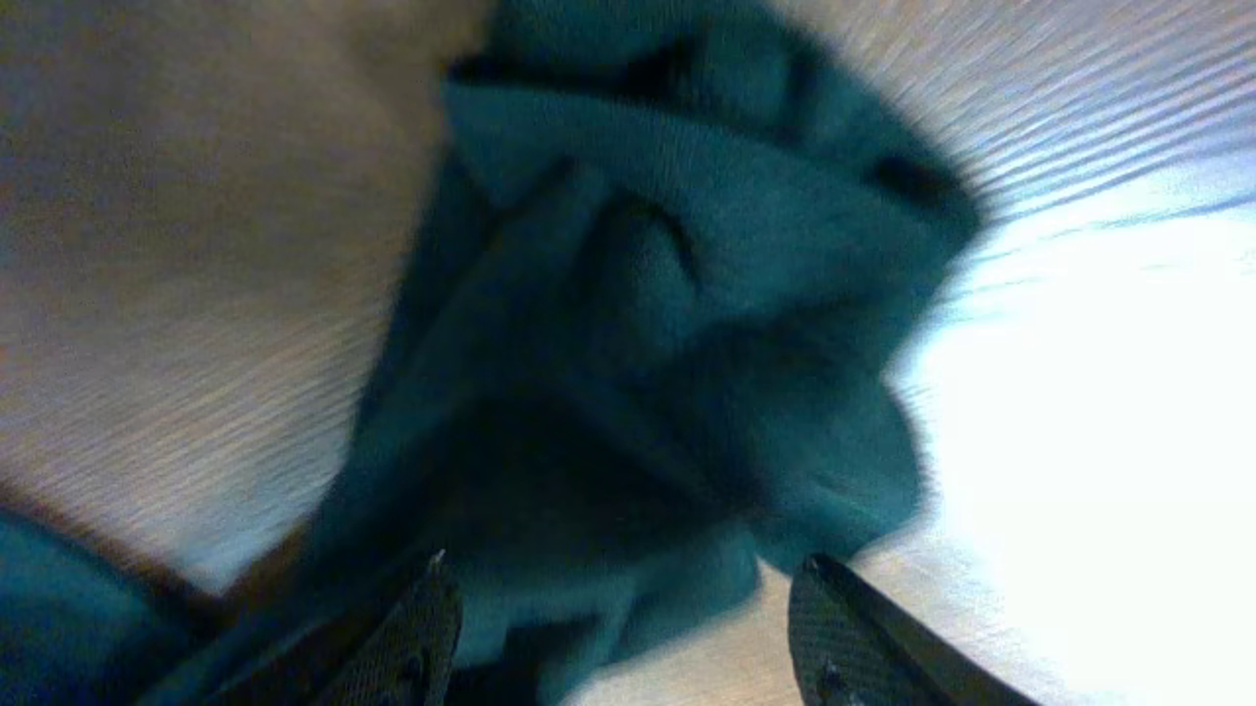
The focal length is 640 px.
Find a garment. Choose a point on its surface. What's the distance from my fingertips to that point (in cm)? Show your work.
Where the fingertips would meet: pixel (620, 585), depth ~ 9.5 cm
Garment: pixel (630, 432), depth ~ 14.9 cm
Forward = object depth - fingertip depth = 14.9 - 9.5 = 5.4 cm
Right of the fingertips ~ 0.2 cm
Down from the fingertips ~ -1.6 cm
Straight-line distance = sqrt(forward**2 + right**2 + down**2) = sqrt(5.4**2 + 0.2**2 + (-1.6)**2) = 5.6 cm
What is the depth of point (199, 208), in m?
0.143
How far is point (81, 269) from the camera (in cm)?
15.1
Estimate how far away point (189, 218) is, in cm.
14.4
